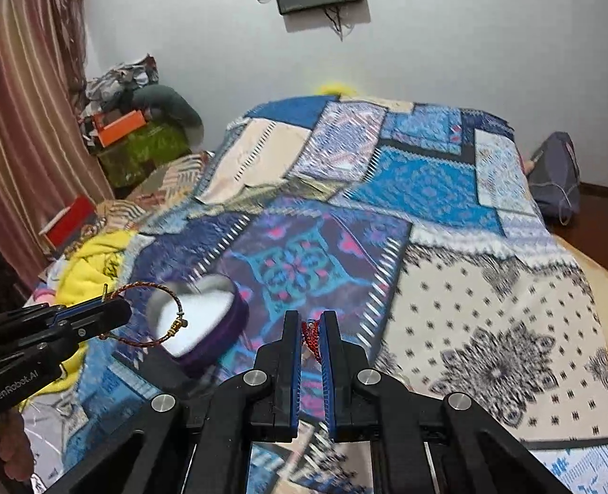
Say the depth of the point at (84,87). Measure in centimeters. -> about 143.4 centimeters
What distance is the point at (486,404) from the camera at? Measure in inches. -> about 6.2 inches
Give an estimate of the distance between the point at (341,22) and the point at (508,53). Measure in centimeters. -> about 80.5 centimeters
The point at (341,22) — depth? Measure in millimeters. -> about 1062 millimeters
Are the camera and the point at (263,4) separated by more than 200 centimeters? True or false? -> false
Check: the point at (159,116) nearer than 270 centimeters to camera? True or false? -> true
